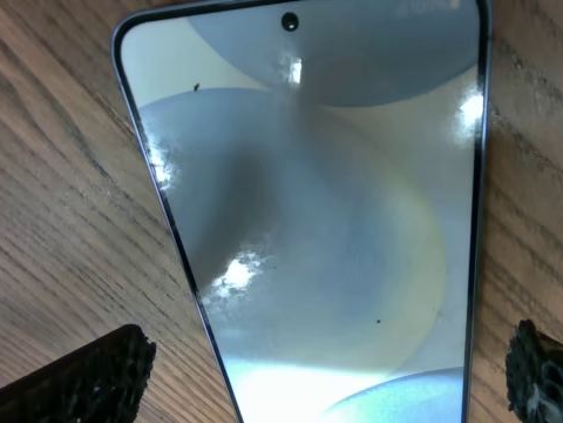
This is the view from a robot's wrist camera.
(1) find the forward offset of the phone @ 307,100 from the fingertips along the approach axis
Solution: ~0.008 meters
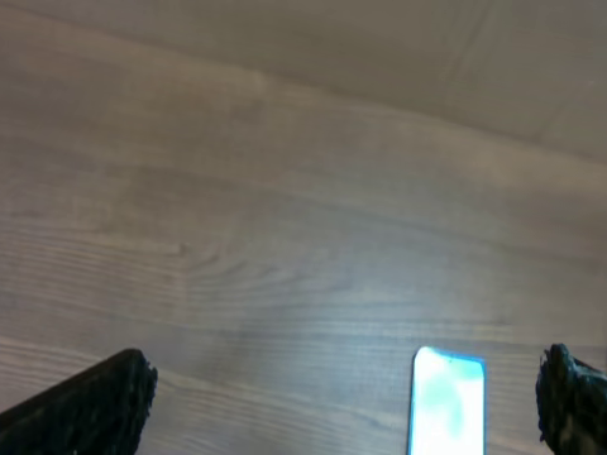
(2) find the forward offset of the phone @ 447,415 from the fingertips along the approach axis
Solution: ~0.212 meters
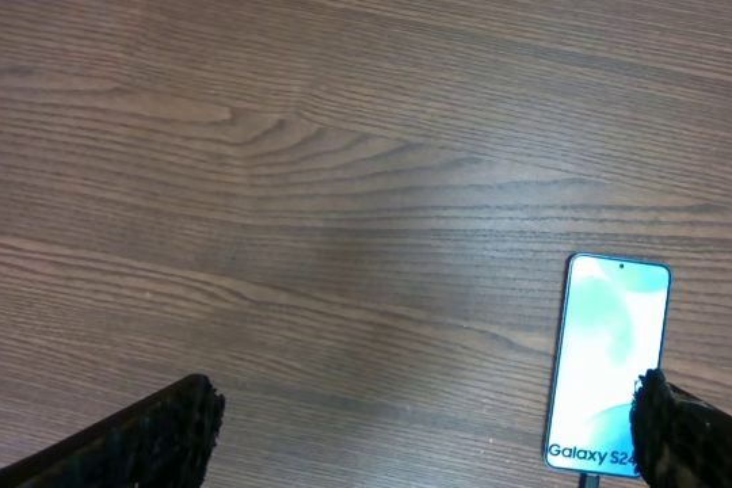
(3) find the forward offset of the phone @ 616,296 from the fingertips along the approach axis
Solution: ~0.200 meters
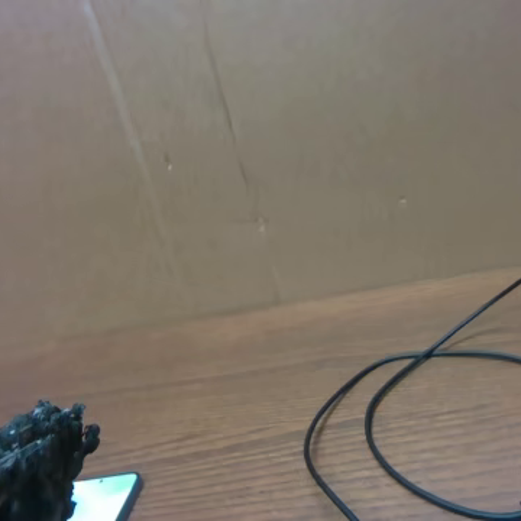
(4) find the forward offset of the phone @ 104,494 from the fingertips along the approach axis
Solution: ~0.201 meters
